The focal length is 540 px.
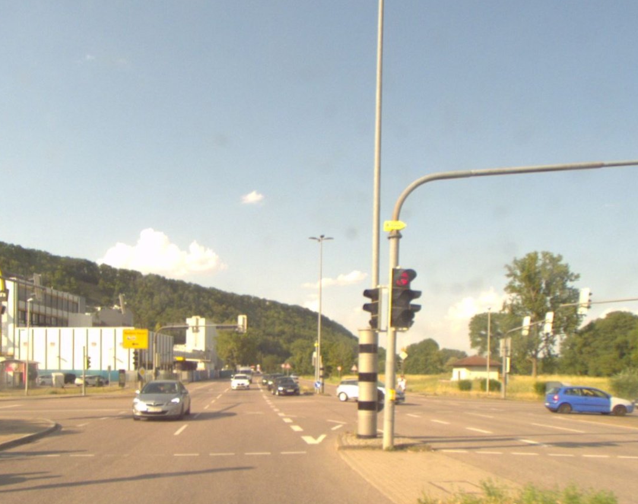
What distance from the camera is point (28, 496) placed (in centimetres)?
662

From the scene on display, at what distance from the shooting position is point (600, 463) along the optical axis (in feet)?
35.8

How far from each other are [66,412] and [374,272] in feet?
60.4

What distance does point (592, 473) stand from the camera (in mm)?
9534

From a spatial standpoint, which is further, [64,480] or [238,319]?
[238,319]

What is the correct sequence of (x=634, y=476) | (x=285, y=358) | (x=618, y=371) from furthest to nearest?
(x=285, y=358) > (x=618, y=371) > (x=634, y=476)

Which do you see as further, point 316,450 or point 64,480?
point 316,450

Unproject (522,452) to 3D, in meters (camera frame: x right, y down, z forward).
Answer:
(4.40, 4.38, 11.99)

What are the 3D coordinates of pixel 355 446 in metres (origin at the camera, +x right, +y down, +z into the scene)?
(0.74, 3.97, 10.92)

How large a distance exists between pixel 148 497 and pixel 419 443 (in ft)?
25.7

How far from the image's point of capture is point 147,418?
17.1 m

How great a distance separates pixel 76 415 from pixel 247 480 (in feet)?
54.8

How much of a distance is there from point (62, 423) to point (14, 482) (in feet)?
36.8

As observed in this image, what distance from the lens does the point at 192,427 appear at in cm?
1621

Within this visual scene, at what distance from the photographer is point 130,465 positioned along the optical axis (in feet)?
30.2

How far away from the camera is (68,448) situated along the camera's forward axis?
37.0 feet

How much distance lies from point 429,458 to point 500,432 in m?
7.32

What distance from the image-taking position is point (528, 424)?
67.8 ft

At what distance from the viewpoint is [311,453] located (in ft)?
35.3

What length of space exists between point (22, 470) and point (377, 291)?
8.35 metres

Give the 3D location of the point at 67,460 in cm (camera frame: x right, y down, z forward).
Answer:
(-506, 406, 967)

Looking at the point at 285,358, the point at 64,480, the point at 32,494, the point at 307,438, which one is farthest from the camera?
the point at 285,358

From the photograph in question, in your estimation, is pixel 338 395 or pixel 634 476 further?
pixel 338 395
